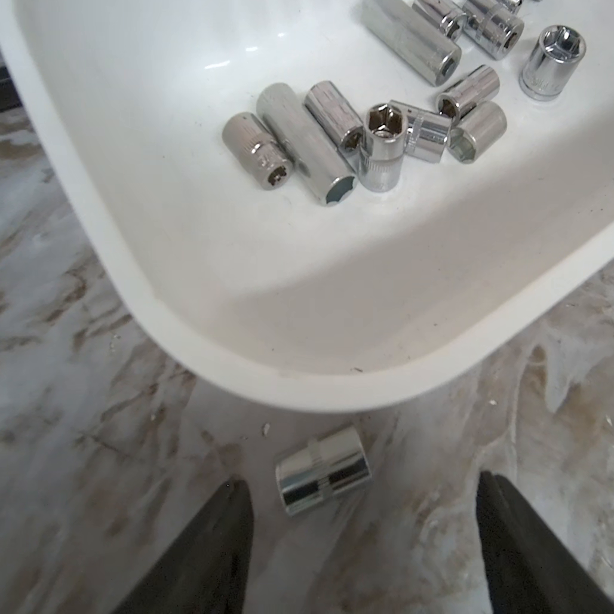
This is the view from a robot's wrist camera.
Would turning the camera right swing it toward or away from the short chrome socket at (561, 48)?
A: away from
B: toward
B
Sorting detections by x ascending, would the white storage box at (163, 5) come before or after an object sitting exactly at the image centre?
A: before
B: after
A
